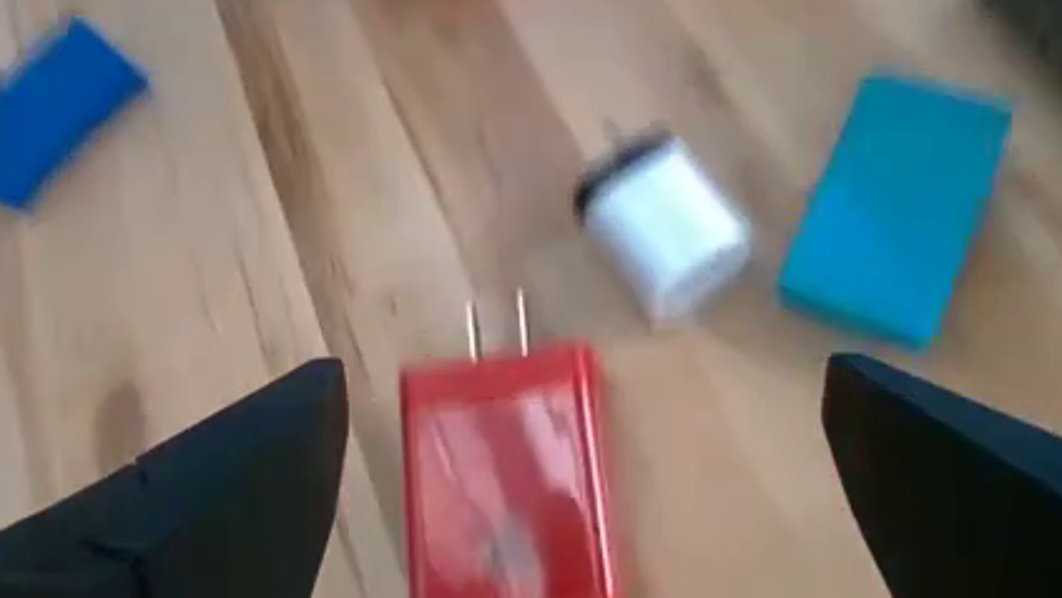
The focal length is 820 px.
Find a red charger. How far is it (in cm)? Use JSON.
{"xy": [510, 478], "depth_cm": 17.4}
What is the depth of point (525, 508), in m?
0.172
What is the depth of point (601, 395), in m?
0.204
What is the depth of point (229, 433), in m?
0.080
